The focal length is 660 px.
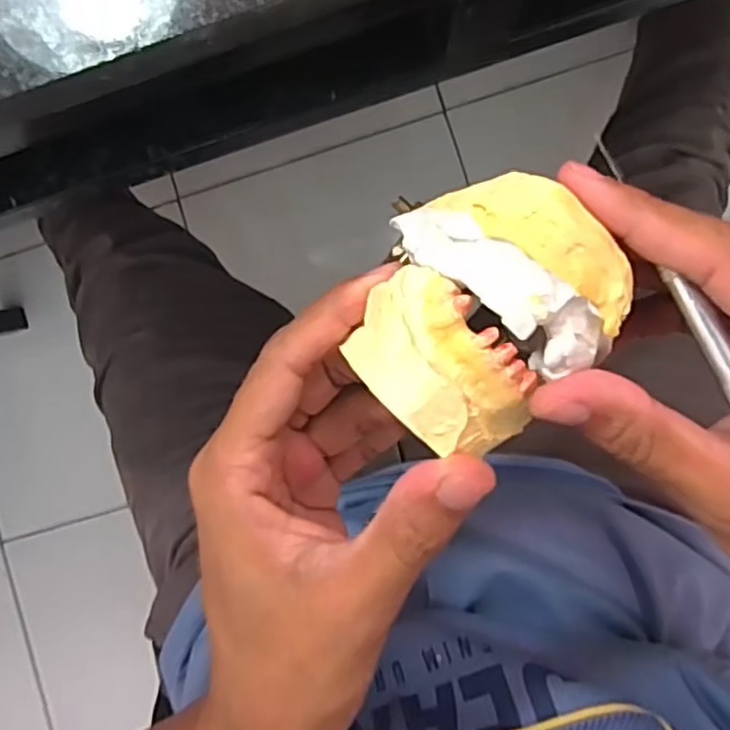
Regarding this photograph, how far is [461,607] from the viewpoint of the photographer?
330 millimetres

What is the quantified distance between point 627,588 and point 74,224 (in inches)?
21.39

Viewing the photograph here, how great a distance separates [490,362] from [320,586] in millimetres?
79

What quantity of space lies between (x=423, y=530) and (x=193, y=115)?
0.212 m

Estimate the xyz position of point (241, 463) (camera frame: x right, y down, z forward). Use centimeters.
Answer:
(-3.7, 2.7, 20.4)

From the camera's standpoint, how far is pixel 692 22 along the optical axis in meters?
0.742

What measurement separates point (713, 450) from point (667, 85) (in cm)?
61.4

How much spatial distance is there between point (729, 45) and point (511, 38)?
0.539 metres

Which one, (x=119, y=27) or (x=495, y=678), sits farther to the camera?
(x=495, y=678)

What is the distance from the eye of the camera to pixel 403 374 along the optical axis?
176 mm

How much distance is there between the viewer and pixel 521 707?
0.940 feet

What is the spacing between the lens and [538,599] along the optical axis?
33.3 cm

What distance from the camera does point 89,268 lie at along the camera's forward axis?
59.5 centimetres

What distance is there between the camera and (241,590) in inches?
8.17

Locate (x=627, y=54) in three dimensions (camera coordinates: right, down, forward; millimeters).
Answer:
(337, -403, 811)

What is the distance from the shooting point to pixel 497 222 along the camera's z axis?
0.176 metres

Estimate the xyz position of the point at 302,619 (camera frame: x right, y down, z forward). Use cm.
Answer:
(-1.8, 6.7, 19.9)

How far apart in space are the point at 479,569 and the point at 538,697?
6.0 centimetres

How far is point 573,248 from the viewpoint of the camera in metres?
0.172
